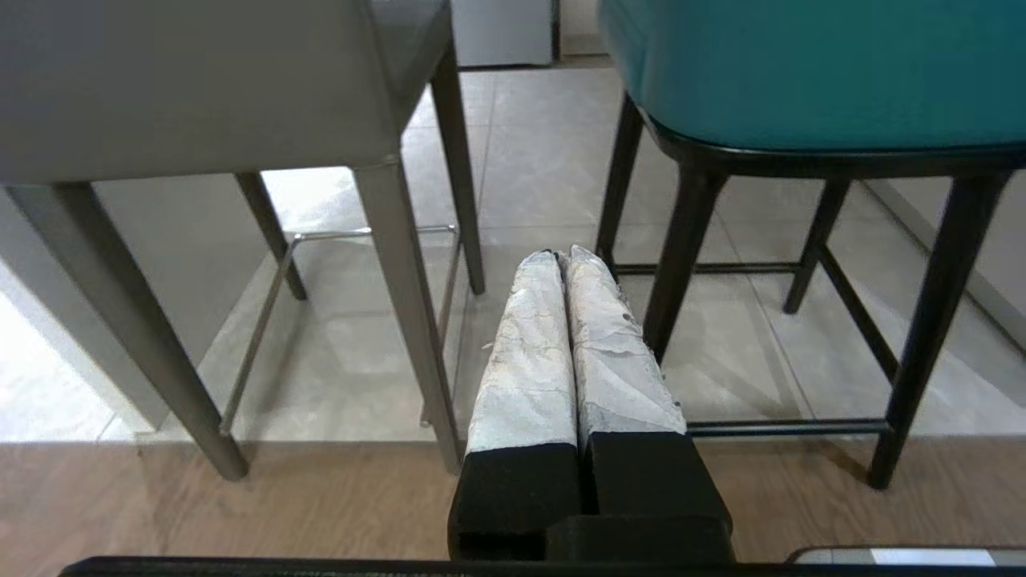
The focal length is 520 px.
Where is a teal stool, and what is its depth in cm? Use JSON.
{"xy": [838, 90], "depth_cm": 38.7}
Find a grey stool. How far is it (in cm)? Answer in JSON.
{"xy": [187, 86], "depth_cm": 41.5}
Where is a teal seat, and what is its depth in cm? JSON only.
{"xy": [771, 74], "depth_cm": 38.5}
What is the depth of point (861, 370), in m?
0.950
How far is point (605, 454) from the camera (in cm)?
8.1
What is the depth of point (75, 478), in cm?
85.8
